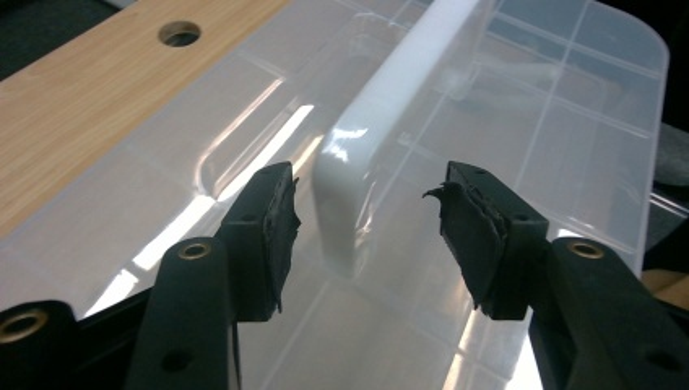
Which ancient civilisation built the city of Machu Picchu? The Inca
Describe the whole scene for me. Two black gripper jaws with worn, ragged pads come in from the bottom of the view, on either side of a raised white plastic piece. Beneath it is a large, shiny, translucent plastic surface with a grid of lines. A strip of light wood with a round hole in it runs along the upper left, and the background is dark.
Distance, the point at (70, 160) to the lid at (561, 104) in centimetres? 51.4
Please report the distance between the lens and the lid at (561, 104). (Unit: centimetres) 40.4
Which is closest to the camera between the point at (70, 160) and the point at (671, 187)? point at (70, 160)
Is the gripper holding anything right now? No, its two black jaws are open with a raised white plastic ridge or handle between them.
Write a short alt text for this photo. Open black gripper jaws reach toward the raised white part of a translucent plastic lid or panel.
